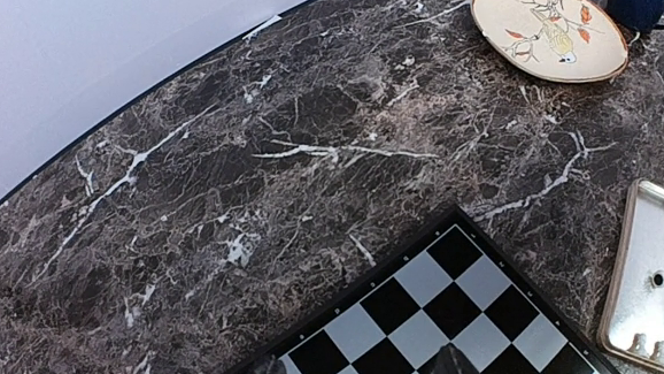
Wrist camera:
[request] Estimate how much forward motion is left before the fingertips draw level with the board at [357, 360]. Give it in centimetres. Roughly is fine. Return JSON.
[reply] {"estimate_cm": 11}
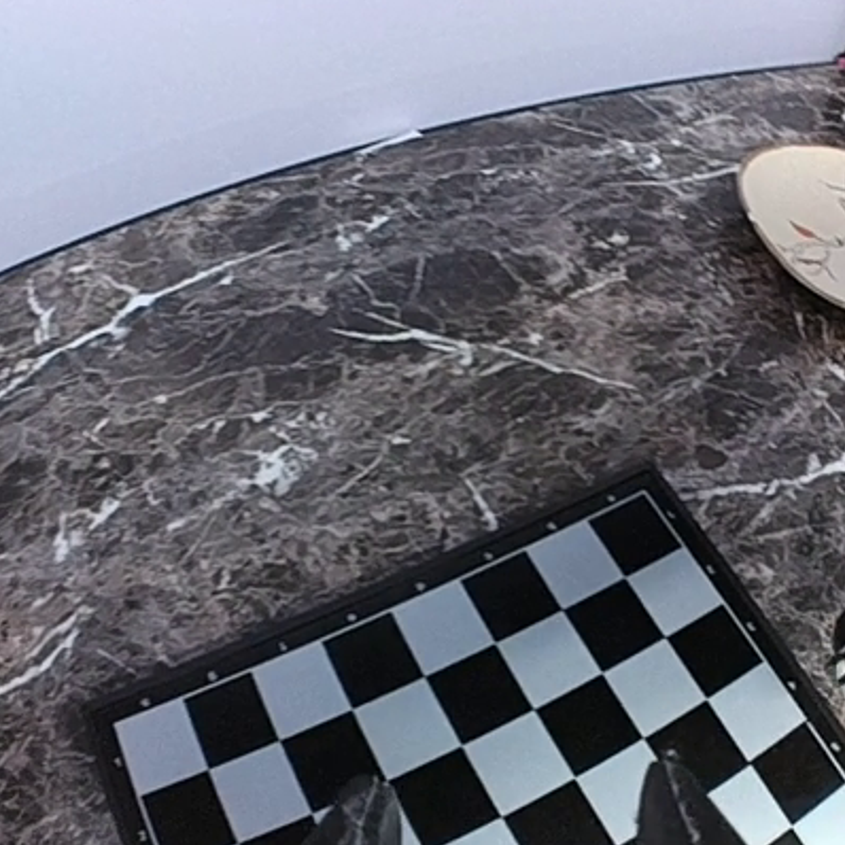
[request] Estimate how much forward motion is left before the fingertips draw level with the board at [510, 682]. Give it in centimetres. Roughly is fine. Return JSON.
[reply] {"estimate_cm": 15}
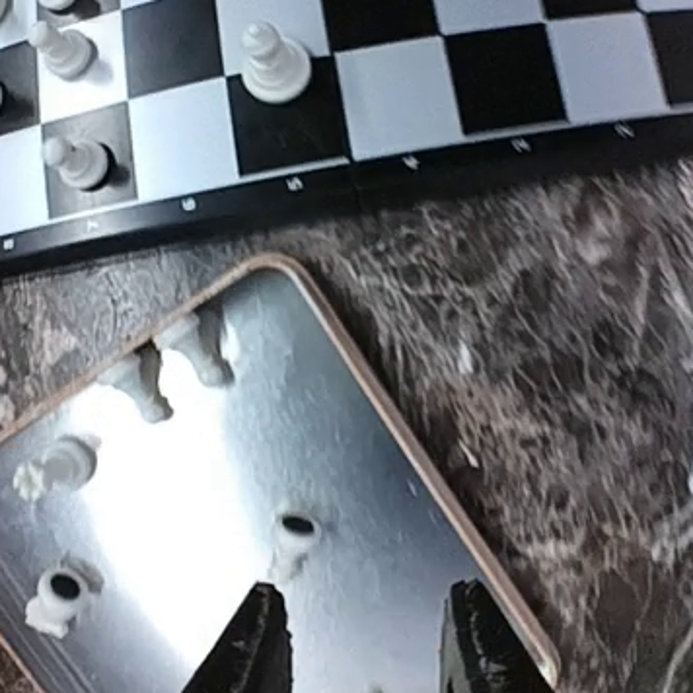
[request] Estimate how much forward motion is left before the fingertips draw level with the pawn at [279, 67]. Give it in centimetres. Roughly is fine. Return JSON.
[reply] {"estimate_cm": 12}
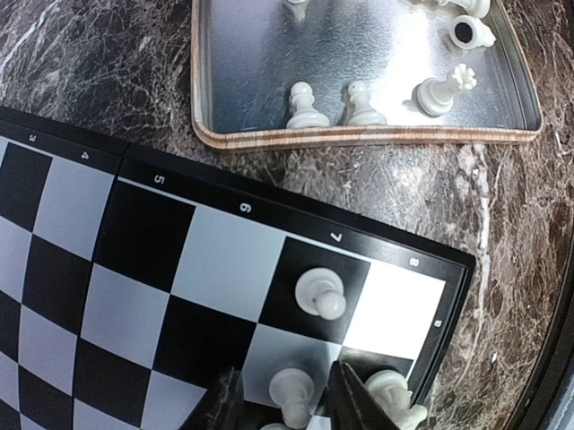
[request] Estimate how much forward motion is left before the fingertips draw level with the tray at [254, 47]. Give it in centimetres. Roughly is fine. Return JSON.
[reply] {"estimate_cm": 7}
